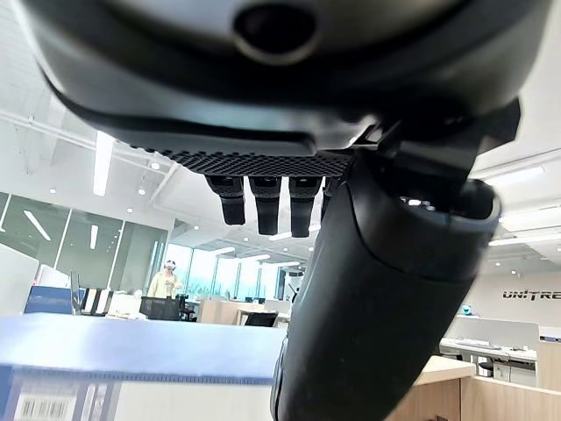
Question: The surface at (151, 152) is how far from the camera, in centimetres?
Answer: From the viewpoint of this photo, the surface at (151, 152) is 6.4 cm away.

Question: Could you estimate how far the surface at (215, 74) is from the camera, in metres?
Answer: The surface at (215, 74) is at a depth of 0.044 m.

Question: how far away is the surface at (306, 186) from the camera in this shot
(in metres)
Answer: The surface at (306, 186) lies at roughly 0.128 m from the camera.

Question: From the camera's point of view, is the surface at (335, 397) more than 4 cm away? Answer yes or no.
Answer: yes

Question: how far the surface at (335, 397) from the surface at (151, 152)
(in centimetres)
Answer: In the real scene, the surface at (335, 397) and the surface at (151, 152) are separated by 7.5 cm, point to point.

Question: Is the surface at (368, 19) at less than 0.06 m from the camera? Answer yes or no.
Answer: yes

